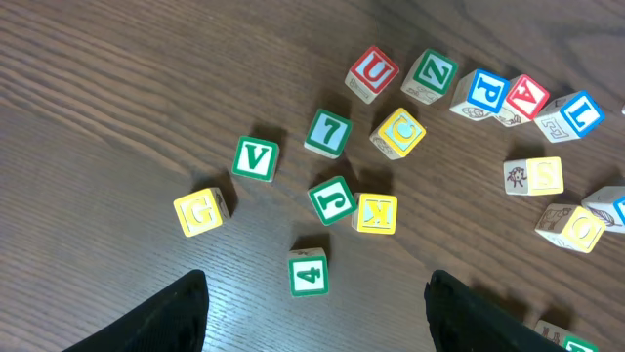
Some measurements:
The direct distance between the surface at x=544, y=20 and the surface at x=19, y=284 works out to fifty-two centimetres.
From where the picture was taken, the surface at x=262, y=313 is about twenty-seven centimetres away.
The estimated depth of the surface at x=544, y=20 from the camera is twenty-nine centimetres.
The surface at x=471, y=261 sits twenty-eight centimetres from the camera.
